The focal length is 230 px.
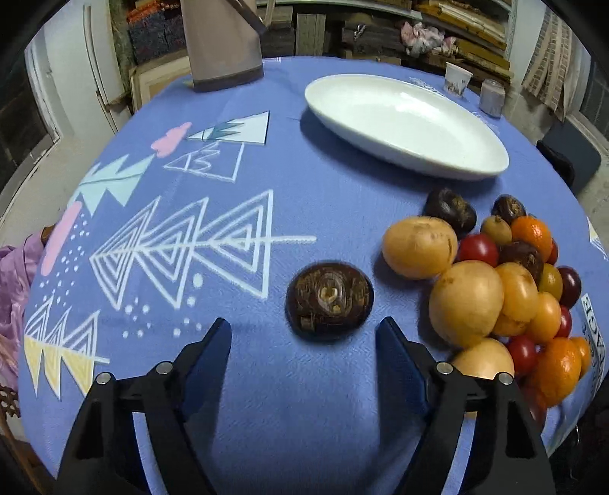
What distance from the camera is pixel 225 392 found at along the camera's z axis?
10.0 centimetres

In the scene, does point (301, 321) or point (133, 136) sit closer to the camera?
point (301, 321)

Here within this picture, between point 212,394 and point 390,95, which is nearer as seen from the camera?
point 212,394

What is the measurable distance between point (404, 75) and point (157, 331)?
710 mm

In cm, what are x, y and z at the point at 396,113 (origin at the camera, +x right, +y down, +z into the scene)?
(12.4, -19.7, 25.5)

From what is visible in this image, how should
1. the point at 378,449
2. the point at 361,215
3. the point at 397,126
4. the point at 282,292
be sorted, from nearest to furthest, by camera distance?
1. the point at 378,449
2. the point at 282,292
3. the point at 361,215
4. the point at 397,126

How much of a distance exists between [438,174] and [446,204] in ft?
0.131

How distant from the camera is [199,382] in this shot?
0.242 feet

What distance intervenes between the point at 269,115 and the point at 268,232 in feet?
0.642

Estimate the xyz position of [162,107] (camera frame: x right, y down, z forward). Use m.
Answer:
(-0.275, -0.292, 0.317)

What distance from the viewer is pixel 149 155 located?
0.220 m

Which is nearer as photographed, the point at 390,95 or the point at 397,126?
the point at 397,126

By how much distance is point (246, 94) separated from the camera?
31.3cm

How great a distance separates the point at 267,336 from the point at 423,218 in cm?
10.6

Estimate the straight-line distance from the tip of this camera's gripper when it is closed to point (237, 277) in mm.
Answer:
47

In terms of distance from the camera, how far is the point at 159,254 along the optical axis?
5.64 inches

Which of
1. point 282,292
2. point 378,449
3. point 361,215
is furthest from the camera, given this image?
point 361,215

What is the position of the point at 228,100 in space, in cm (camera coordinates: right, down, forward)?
(-12.6, -25.9, 30.2)

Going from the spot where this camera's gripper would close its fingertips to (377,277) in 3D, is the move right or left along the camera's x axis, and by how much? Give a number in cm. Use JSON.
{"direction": "right", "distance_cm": 4.4}

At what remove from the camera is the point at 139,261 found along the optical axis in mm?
140

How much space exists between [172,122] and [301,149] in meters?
0.234

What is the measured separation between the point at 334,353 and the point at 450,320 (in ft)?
0.198

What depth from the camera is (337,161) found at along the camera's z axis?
196 millimetres

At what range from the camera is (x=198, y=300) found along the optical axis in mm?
126

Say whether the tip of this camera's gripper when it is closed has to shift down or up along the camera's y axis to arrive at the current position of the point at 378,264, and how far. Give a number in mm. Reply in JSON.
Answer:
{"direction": "up", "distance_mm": 32}

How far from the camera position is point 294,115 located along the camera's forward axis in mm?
252

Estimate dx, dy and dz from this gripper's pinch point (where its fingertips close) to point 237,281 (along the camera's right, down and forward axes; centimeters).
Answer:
(-3.9, -2.1, 0.3)
